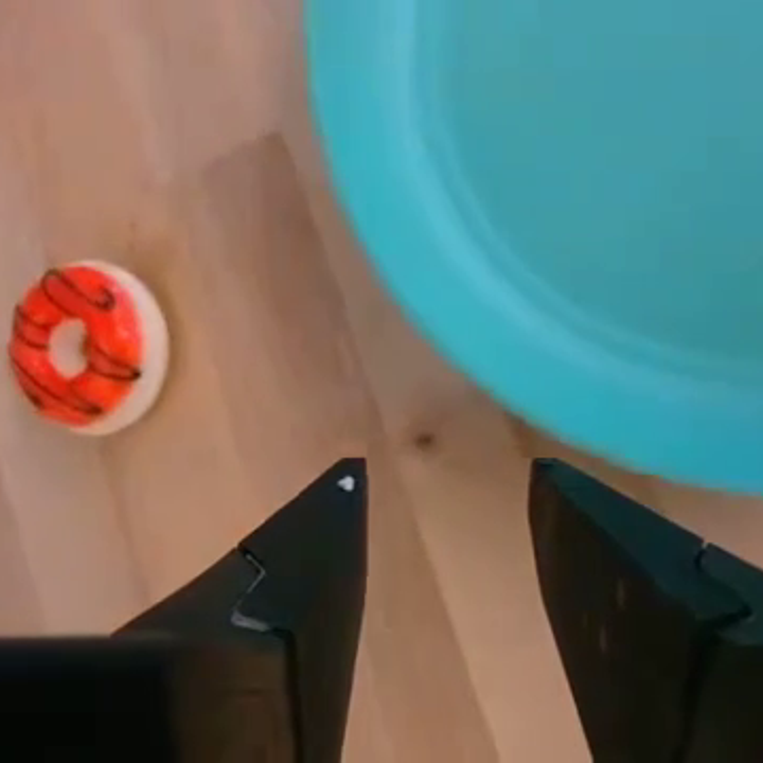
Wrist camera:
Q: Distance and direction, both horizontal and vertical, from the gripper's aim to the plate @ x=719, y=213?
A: right by 0.060 metres, then up by 0.037 metres
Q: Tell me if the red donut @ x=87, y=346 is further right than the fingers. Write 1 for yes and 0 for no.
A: 0
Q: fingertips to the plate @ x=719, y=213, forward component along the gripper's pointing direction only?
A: 0.057 metres
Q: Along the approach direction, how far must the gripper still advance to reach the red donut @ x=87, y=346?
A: 0.088 metres
